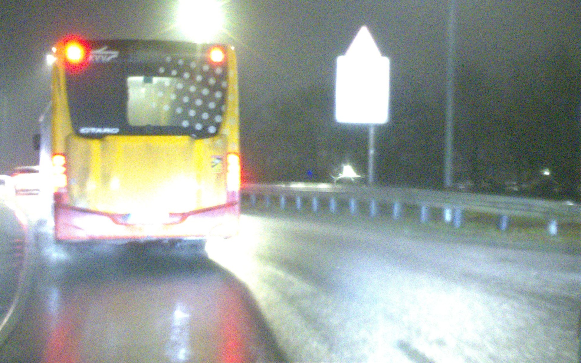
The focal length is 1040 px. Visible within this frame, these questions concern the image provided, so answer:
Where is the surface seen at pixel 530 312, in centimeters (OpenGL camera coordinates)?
(238, -133, -1023)

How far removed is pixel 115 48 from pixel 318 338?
19.3ft

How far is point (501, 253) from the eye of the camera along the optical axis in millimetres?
15843

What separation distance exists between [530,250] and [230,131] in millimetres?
5427

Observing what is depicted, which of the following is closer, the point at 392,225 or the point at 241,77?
the point at 241,77

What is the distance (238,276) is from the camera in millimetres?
13427

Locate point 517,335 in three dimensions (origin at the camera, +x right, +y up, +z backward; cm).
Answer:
(194, -132, -876)

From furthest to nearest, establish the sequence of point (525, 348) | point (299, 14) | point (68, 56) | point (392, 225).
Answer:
1. point (299, 14)
2. point (392, 225)
3. point (68, 56)
4. point (525, 348)

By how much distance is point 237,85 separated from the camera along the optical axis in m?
13.5

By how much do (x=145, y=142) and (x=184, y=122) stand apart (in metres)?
0.57

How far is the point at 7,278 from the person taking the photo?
12.8m

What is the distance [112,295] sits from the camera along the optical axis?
13307 mm

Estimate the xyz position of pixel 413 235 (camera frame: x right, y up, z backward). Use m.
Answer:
(2.29, -1.06, -19.02)

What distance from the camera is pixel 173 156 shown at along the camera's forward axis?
527 inches

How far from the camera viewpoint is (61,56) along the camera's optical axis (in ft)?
43.1

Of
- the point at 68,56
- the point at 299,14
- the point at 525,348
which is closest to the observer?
the point at 525,348

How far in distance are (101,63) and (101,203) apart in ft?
5.83

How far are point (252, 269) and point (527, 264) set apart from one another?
3.79m

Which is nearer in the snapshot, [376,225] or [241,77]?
[241,77]

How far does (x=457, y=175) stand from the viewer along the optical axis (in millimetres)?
22068

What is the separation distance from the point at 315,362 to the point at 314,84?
60.2 ft

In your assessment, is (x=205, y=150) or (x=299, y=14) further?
(x=299, y=14)

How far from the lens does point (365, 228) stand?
21.3m
